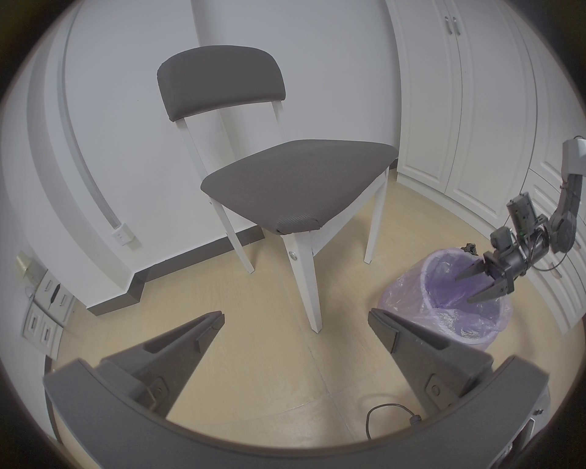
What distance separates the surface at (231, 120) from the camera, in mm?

The surface at (231, 120) sits about 509 millimeters away.

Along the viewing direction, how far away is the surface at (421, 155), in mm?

It's 748 millimeters away.

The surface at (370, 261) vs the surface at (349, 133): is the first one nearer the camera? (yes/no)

yes

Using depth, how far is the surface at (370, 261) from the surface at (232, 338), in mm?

It's about 582 millimeters.

